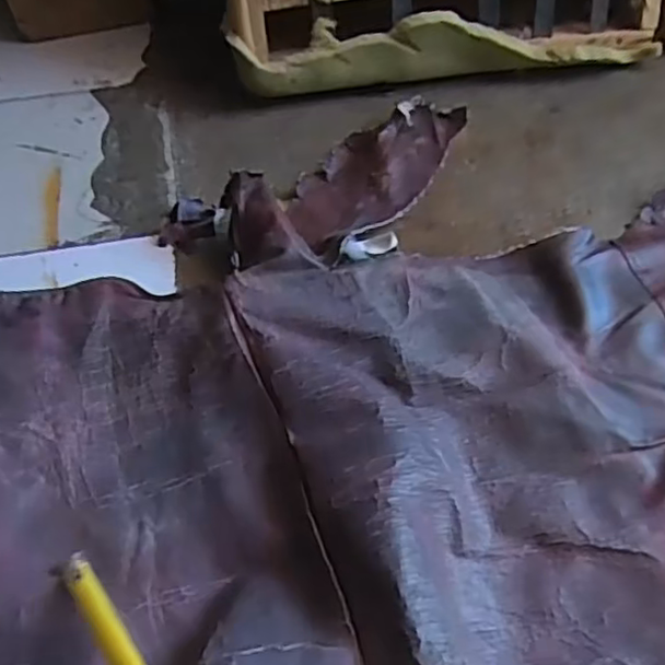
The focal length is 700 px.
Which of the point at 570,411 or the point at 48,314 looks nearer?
the point at 570,411

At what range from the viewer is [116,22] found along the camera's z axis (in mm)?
1047

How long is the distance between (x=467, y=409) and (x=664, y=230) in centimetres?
33.2

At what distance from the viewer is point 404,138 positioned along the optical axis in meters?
0.877

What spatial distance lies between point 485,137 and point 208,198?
357 mm

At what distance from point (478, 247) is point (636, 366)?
219mm

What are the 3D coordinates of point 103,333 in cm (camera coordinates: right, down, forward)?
(-23.0, 0.1, 69.7)

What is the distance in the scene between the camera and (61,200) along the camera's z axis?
83.0 cm

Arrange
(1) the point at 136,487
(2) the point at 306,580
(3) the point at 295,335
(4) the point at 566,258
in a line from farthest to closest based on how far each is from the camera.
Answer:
(4) the point at 566,258
(3) the point at 295,335
(1) the point at 136,487
(2) the point at 306,580

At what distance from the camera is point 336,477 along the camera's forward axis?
0.564m

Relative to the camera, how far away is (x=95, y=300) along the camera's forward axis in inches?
28.46

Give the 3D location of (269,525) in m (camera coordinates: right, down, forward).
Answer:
(-0.052, 0.160, 0.575)

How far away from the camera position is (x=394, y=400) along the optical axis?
63.6 cm

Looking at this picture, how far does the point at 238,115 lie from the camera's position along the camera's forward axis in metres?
0.954

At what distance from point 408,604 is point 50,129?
75.7 cm

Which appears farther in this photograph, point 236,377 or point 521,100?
point 521,100

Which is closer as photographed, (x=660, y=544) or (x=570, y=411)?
(x=660, y=544)

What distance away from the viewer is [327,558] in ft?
1.779

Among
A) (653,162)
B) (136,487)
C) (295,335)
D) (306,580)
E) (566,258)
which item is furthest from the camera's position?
(653,162)

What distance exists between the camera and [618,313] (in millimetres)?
707

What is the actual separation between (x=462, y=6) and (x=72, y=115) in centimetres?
53.5

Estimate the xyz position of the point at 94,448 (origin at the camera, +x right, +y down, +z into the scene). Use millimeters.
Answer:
(-214, 105, 624)

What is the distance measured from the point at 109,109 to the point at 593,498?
30.28 inches
